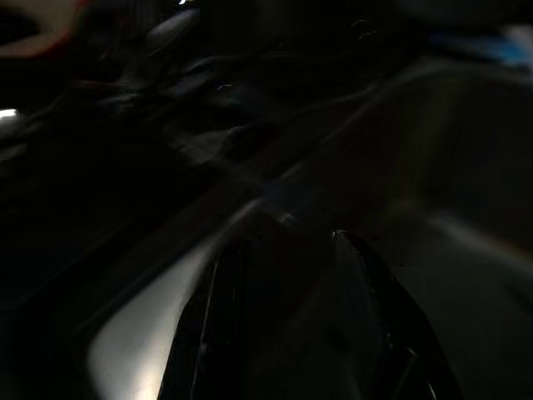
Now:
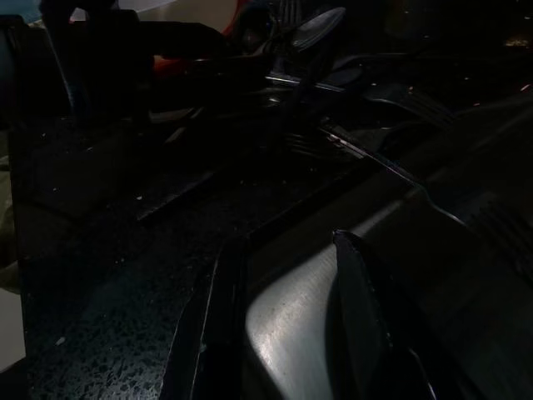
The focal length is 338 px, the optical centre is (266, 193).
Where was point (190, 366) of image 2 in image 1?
on the gripper
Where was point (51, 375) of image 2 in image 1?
out of view
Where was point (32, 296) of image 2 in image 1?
out of view
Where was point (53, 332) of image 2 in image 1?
out of view
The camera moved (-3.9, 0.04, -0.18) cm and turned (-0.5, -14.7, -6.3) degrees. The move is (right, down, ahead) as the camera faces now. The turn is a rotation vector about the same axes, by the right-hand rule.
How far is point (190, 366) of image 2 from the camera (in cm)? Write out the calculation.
In image 1: it moves with the camera, so can't triangulate
Estimated depth: about 6.2 cm
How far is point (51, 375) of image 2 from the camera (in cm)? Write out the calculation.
In image 1: out of view, so can't triangulate
Estimated depth: about 14.1 cm
